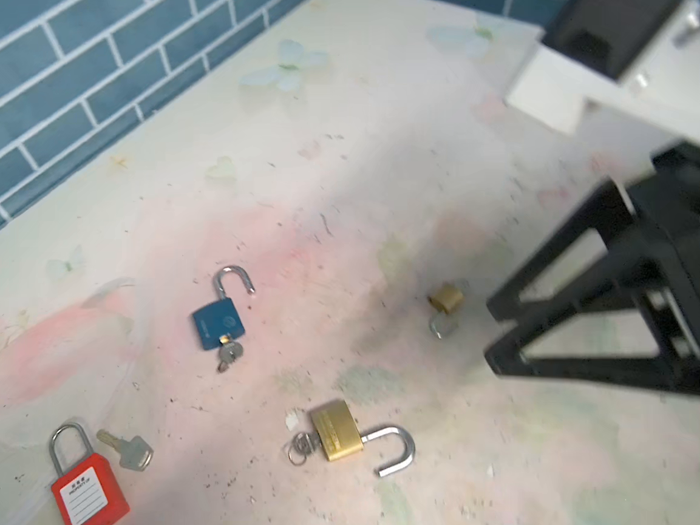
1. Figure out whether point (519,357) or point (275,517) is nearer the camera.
point (519,357)
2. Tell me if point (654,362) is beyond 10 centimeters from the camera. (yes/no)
Yes
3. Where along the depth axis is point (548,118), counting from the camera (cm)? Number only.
19.0
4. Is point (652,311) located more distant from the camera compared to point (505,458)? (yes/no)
No
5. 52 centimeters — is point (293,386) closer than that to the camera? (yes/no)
Yes
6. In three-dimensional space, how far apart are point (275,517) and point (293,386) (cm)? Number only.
9.1
